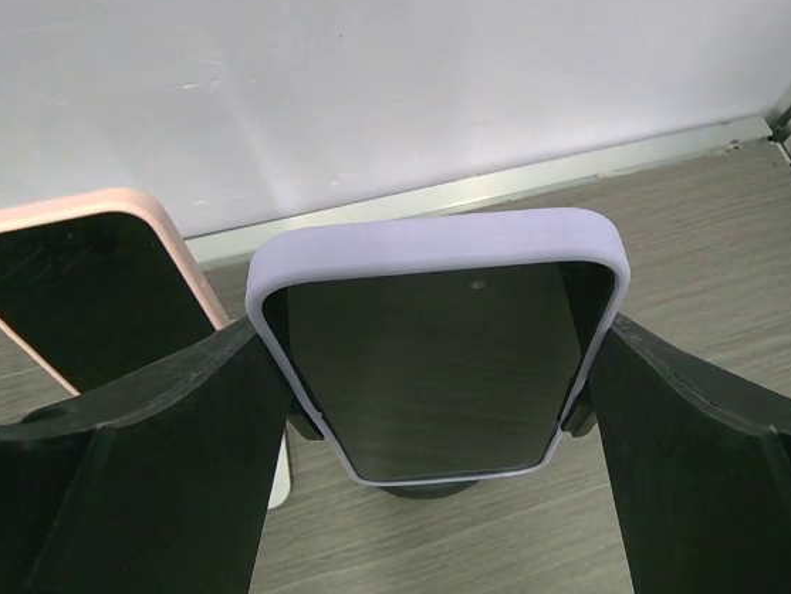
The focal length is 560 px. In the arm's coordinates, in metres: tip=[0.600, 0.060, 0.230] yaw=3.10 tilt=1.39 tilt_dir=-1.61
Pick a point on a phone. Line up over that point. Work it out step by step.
Phone: pixel (442, 367)
Going straight down, the gripper lands at: (440, 319)
Error right in the picture ≈ 0.001 m
Error up in the picture ≈ -0.017 m
Picture right, in the arm's axes = (cos(yaw), sin(yaw)) = (cos(3.10), sin(3.10)) = (-0.999, 0.042)
Picture up, in the arm's axes = (-sin(yaw), cos(yaw)) = (-0.042, -0.999)
Move = error right * picture right + error up * picture up = 0.001 * (-0.999, 0.042) + (-0.017) * (-0.042, -0.999) = (0.000, 0.017) m
Goal = tip + move = (0.600, 0.060) + (0.000, 0.017) = (0.600, 0.077) m
Length of the move = sqrt(0.000^2 + 0.017^2) = 0.017 m
Lined up to begin with (within 0.02 m)? 0.017 < 0.02, so yes
